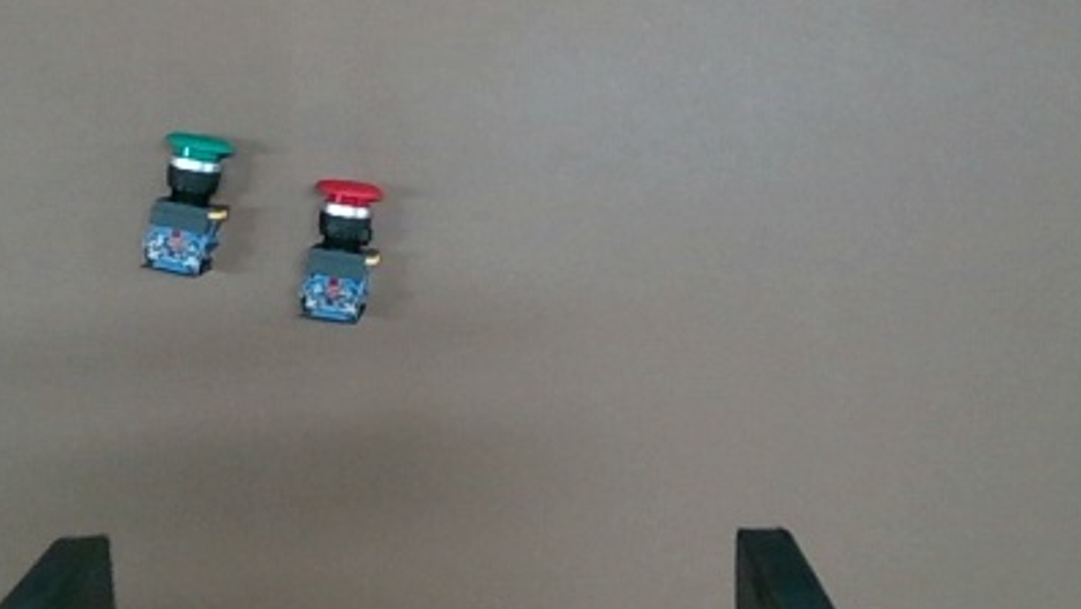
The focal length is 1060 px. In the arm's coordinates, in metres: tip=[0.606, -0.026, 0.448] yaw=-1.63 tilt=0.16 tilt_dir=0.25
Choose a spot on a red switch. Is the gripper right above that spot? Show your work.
Red switch: pixel (342, 247)
Spot straight below the gripper: (507, 292)
Gap right in the picture ≈ -0.092 m
Gap up in the picture ≈ 0.029 m
Picture right, in the arm's axes = (cos(yaw), sin(yaw)) = (cos(-1.63), sin(-1.63)) = (-0.059, -0.998)
Picture up, in the arm's axes = (-sin(yaw), cos(yaw)) = (0.998, -0.059)
Move = gap right × picture right + gap up × picture up = -0.092 × (-0.059, -0.998) + 0.029 × (0.998, -0.059) = (0.034, 0.090) m
Target = tip + move = (0.606, -0.026) + (0.034, 0.090) = (0.640, 0.064) m
Length of the move = √(0.034² + 0.090²) = 0.096 m
Lined up (within 0.02 m)? 0.096 ≥ 0.02, so no
